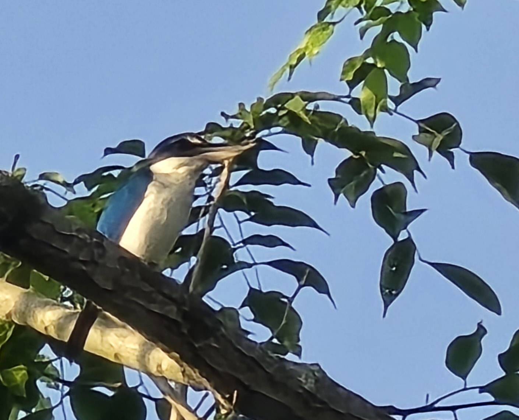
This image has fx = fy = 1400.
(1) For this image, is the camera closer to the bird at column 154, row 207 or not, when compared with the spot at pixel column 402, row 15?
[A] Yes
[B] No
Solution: B
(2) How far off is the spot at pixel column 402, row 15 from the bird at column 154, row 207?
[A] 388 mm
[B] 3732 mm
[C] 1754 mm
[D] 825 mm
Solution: A
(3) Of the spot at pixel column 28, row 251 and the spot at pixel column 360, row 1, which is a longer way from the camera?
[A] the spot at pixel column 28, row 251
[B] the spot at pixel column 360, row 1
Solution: B
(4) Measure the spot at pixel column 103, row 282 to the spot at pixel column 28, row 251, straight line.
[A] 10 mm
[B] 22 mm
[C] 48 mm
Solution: C
